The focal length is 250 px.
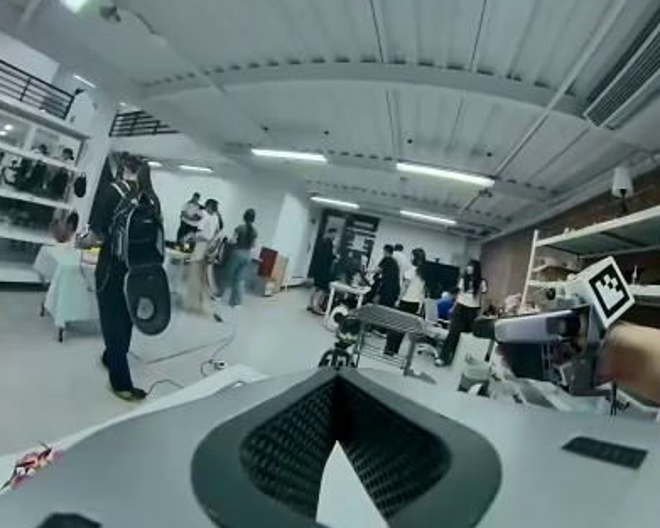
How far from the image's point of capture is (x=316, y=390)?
3.73 inches

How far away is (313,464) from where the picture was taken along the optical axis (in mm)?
86

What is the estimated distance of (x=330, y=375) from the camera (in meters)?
0.100

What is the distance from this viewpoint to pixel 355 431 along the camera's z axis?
93 millimetres

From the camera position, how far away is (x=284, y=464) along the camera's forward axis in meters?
0.075

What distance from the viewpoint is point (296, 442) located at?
81 mm

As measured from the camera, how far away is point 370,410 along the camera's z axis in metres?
0.085

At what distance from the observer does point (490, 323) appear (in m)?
0.268
